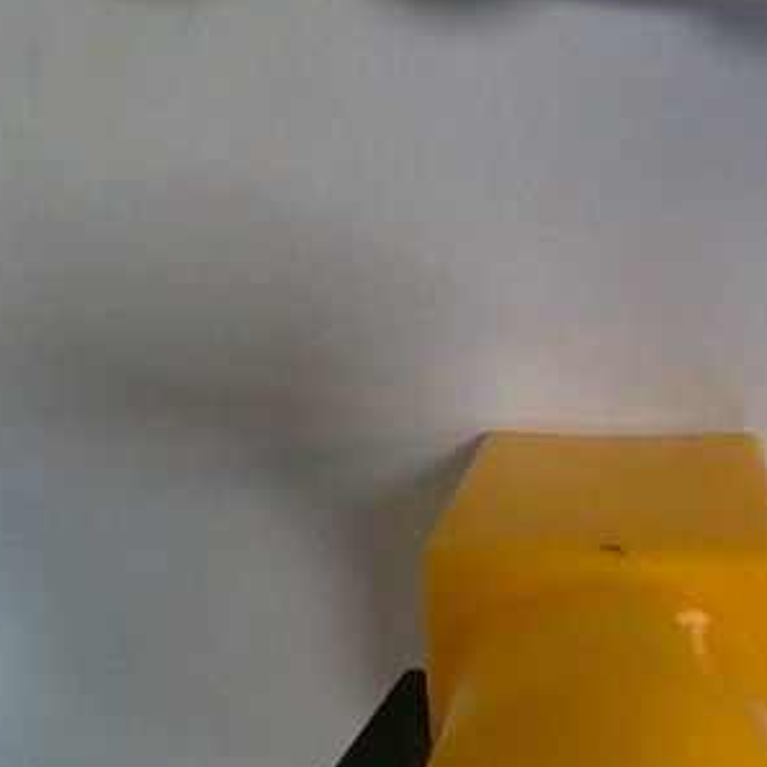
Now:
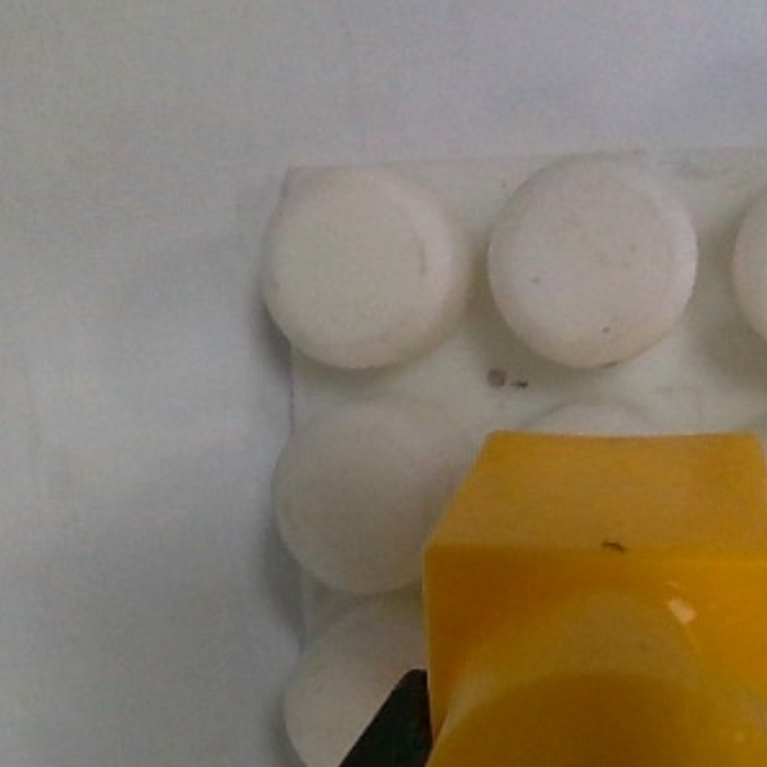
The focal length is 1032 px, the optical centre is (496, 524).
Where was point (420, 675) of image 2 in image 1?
on the gripper
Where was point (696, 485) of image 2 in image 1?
moved
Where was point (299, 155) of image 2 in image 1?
out of view
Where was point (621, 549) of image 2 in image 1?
moved
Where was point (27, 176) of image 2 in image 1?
out of view
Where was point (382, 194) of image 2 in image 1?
out of view
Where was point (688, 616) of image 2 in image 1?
moved
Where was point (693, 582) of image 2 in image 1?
moved
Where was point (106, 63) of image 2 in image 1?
out of view
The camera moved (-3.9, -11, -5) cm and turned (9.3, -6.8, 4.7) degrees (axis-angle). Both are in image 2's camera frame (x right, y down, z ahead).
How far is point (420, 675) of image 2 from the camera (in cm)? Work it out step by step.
Same point in image 1: it moves with the camera, so can't triangulate
Depth ≈ 9.3 cm
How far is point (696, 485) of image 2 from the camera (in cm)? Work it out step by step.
Same point in image 1: it moved, so can't triangulate
Depth ≈ 10.1 cm
